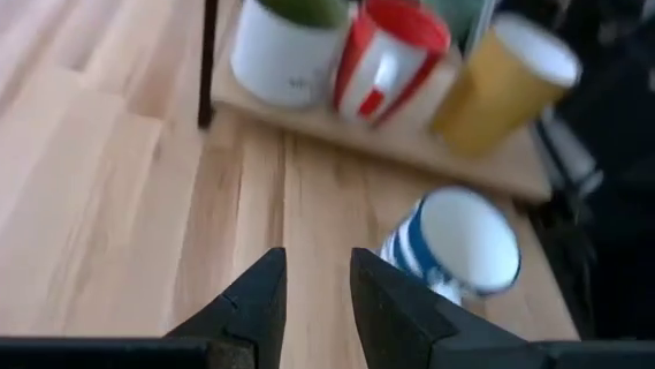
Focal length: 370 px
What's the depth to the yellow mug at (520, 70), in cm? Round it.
32 centimetres
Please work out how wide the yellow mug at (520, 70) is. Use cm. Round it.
8 centimetres
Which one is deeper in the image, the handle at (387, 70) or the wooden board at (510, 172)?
the wooden board
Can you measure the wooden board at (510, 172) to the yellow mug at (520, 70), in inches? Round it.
6 inches
